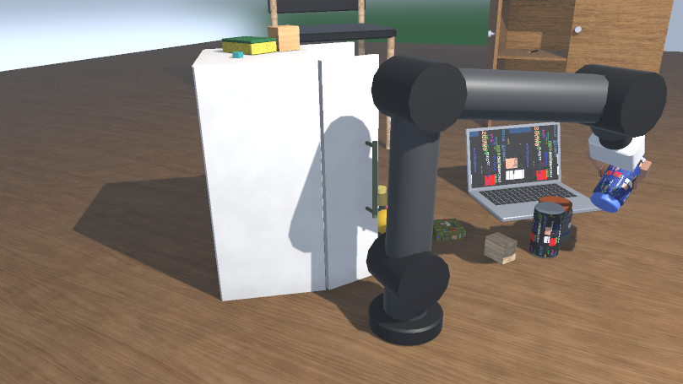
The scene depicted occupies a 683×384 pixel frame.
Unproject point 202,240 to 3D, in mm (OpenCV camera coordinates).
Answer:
(-367, 129, 1365)

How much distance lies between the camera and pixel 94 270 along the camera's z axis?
1.231m

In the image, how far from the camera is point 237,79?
0.941 metres

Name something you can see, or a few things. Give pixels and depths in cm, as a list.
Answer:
- can [546, 229]: 121.7 cm
- box [447, 229]: 134.0 cm
- cube [285, 37]: 108.4 cm
- jar [614, 187]: 112.4 cm

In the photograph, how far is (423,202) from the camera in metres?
0.883

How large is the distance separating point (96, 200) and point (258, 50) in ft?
2.986

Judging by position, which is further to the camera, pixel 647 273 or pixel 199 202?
pixel 199 202

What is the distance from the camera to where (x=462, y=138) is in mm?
2210

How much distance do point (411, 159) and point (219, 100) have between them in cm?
36.8

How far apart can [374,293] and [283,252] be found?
8.49 inches

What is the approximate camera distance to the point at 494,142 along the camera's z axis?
5.316 feet

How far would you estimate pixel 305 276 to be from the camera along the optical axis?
1.113 m

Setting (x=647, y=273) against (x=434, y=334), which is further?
(x=647, y=273)

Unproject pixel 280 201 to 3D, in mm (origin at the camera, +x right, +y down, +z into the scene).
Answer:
(-122, 19, 1041)

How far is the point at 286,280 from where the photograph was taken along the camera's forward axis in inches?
43.64

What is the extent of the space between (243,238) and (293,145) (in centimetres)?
21.9

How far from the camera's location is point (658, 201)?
1.552 m
